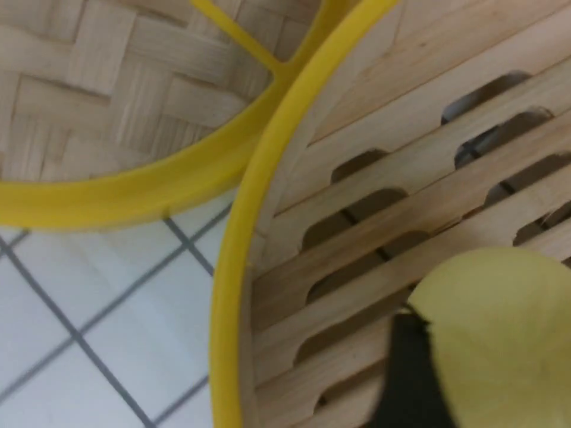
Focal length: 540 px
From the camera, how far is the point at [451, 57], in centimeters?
About 15.9 cm.
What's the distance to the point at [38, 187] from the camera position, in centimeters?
It's roughly 17.5 cm from the lens.
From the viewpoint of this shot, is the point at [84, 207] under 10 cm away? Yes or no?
no
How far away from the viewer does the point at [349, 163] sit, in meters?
The depth is 0.160 m.
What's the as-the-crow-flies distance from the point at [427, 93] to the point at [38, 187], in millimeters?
It's about 124 mm.
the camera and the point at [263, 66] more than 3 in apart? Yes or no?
yes
